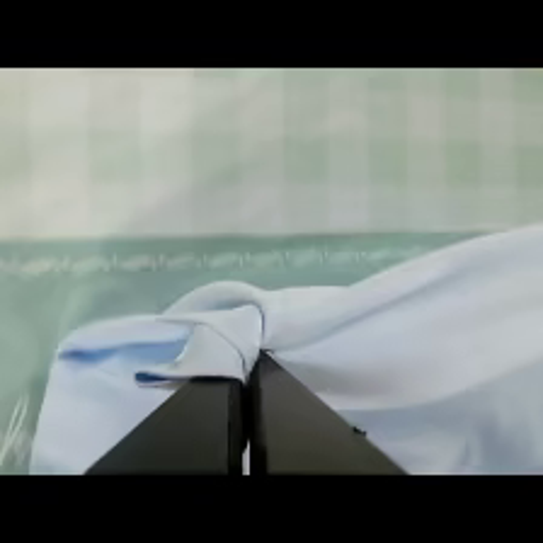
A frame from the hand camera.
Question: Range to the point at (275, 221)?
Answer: 0.474m.

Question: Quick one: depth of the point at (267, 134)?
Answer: 0.475m.

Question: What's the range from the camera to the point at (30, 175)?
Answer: 0.414m.

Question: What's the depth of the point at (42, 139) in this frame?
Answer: 0.418m.

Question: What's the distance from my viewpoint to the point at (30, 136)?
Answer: 0.416m.

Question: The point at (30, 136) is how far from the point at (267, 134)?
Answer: 0.182m.

